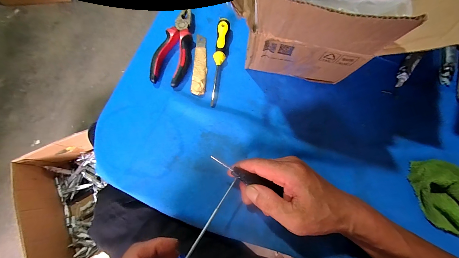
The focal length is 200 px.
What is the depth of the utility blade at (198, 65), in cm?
33.6
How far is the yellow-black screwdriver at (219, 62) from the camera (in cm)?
32.9
